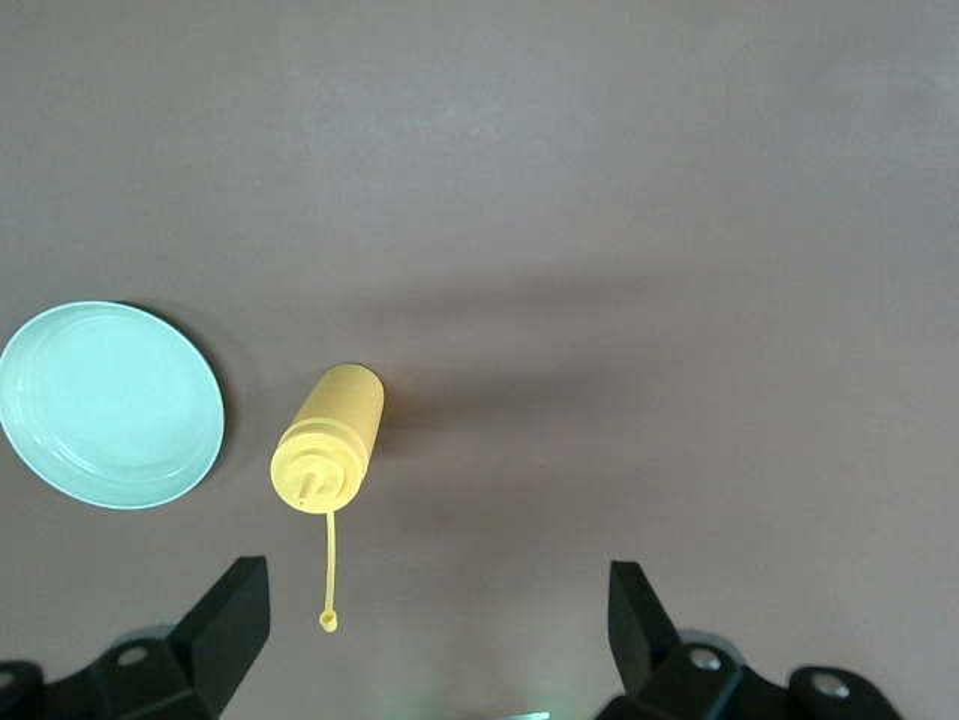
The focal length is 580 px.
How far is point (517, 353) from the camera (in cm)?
54.5
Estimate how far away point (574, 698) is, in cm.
66.2
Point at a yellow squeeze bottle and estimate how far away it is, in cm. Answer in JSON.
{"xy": [331, 440], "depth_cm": 38.7}
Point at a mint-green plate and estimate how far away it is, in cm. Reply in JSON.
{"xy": [111, 405], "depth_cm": 53.9}
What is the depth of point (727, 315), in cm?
54.2
